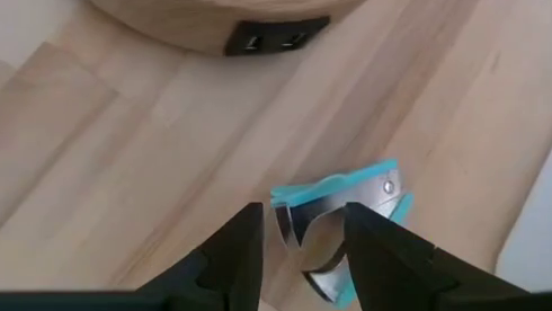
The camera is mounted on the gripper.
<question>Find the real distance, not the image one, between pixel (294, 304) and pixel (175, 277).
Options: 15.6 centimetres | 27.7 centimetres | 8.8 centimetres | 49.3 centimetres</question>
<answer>8.8 centimetres</answer>
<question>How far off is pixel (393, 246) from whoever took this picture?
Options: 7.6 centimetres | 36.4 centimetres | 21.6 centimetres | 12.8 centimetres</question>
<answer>7.6 centimetres</answer>
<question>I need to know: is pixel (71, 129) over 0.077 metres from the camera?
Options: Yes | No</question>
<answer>Yes</answer>
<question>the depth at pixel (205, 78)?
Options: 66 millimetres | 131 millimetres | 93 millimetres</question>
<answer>131 millimetres</answer>
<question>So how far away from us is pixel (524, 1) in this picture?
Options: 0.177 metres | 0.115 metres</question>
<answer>0.177 metres</answer>
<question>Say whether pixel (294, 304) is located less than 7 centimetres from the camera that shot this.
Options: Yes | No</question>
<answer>No</answer>
